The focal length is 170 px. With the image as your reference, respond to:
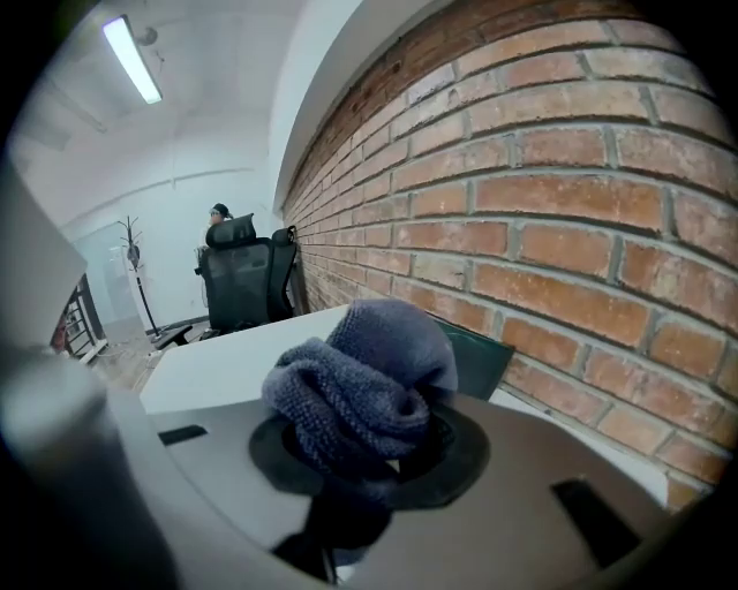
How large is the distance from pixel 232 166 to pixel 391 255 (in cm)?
310.4

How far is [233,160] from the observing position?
1.766 m

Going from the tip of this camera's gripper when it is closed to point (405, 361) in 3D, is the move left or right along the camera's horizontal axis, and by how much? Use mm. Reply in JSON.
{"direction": "right", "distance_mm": 21}

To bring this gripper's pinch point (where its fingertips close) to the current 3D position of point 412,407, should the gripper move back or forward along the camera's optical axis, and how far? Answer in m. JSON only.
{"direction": "back", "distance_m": 0.044}

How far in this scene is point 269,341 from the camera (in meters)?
0.380

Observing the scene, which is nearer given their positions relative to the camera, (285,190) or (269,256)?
(269,256)

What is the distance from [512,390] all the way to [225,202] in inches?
129.53

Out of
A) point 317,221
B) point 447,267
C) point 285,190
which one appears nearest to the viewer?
point 447,267

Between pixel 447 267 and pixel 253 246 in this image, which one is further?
pixel 253 246

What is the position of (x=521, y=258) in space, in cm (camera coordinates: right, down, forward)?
(18.4, -4.6, 17.6)

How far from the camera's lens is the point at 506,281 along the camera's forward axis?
0.652 ft

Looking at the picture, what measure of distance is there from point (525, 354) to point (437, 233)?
22.9 cm

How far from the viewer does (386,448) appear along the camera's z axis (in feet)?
0.173

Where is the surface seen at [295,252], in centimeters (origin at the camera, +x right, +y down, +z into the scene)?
(-63.1, -34.8, 133.1)

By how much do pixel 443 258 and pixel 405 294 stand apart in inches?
5.03

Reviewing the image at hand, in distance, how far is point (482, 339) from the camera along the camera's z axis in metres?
0.233

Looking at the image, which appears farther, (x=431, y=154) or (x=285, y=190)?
(x=285, y=190)

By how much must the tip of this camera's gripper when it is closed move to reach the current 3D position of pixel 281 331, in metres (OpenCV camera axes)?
(-0.235, 0.042, 0.321)

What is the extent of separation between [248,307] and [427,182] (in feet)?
3.311

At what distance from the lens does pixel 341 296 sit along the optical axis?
72.4 centimetres

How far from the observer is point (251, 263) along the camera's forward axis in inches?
33.15

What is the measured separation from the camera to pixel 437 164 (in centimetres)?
23.9

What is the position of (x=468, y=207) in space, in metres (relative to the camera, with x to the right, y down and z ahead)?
(0.139, -0.128, 0.220)

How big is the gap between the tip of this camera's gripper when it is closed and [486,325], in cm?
21.9

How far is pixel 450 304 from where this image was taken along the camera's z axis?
0.286 m

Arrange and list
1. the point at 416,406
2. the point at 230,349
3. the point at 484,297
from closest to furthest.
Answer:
the point at 416,406, the point at 484,297, the point at 230,349

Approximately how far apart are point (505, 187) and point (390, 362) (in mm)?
251
